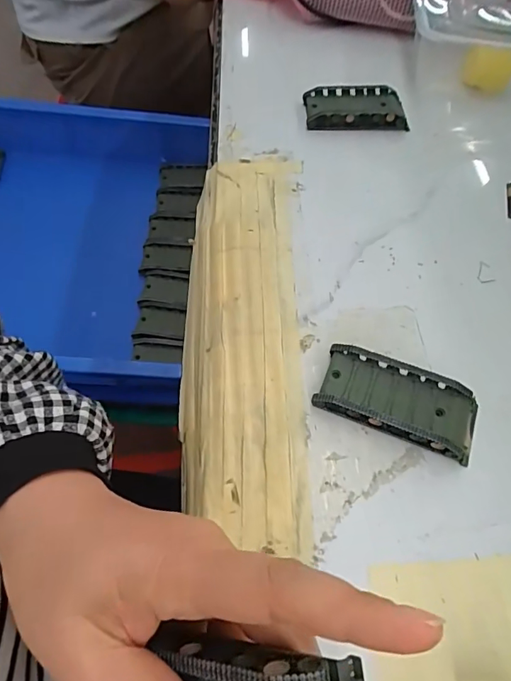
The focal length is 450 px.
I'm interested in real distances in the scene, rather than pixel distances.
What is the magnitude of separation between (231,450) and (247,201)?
206 millimetres

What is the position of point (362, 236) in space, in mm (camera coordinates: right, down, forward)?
(85, -82, 354)

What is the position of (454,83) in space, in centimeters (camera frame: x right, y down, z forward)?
(20.0, -25.8, 44.4)

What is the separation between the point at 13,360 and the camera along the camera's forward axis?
10.17 inches

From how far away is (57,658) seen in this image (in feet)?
0.500

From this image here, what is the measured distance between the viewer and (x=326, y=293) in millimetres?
327

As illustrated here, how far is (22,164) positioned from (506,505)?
65.4 cm

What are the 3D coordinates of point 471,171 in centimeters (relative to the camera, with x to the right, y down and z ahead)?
(19.4, -15.1, 39.8)

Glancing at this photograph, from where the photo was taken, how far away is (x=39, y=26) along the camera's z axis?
2.278 ft

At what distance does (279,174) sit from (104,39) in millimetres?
520

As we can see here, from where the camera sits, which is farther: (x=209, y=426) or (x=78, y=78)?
(x=78, y=78)

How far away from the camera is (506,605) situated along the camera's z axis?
23.5cm

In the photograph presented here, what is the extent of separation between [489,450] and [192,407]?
185mm

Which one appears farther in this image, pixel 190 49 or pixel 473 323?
pixel 190 49

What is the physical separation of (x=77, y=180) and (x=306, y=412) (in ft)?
1.693

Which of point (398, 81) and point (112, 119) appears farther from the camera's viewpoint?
point (112, 119)

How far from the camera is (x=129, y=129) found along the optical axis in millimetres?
579

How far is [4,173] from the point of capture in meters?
0.598

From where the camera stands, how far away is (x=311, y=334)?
31.1 centimetres

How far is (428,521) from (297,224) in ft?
0.758

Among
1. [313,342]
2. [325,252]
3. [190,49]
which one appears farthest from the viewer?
[190,49]

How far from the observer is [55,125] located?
0.572m

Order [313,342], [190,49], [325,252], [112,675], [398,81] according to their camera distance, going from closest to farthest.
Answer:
[112,675]
[313,342]
[325,252]
[398,81]
[190,49]
